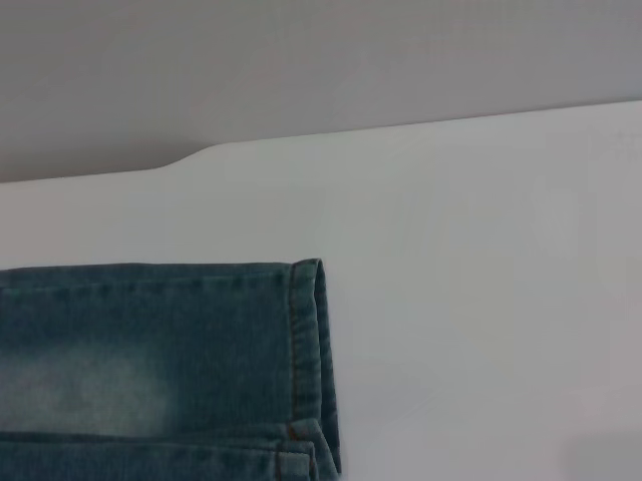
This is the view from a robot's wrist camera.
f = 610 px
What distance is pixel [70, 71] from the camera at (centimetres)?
45.9 cm
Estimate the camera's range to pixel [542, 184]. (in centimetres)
42.8 cm
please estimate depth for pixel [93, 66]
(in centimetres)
45.5 cm
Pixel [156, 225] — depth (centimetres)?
45.4 cm
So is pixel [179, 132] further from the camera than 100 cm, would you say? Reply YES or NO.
NO
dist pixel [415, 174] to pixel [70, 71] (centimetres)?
26.9 cm
